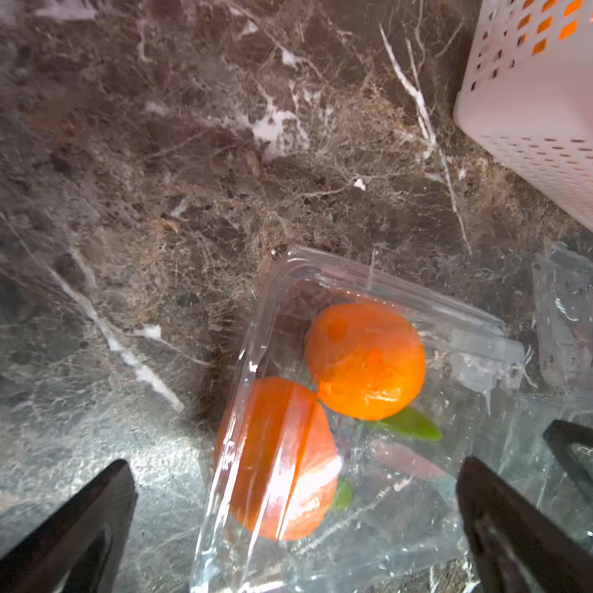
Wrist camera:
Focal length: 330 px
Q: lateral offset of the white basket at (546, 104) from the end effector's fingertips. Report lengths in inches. 5.2 right
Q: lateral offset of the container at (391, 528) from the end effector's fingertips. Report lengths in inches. 3.2 right
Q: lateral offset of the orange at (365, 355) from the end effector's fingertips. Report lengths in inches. 1.3 right
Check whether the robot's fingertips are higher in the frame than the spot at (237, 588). yes
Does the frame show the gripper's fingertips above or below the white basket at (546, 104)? below
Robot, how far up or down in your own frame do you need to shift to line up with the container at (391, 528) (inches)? 7.7 down
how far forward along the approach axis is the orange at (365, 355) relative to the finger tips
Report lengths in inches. 2.3
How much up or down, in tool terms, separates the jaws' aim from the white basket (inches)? 3.5 up
